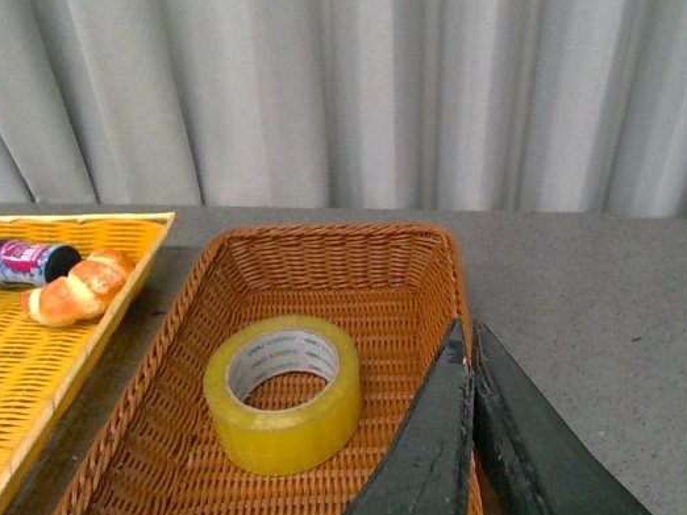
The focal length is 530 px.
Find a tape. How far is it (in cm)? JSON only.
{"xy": [267, 441], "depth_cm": 33.9}
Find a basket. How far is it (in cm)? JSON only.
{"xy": [387, 281], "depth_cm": 54.0}
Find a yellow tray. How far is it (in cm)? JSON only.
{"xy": [38, 365], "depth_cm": 45.2}
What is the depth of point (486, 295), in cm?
54.7
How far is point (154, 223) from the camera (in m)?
0.565
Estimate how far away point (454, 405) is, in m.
0.074
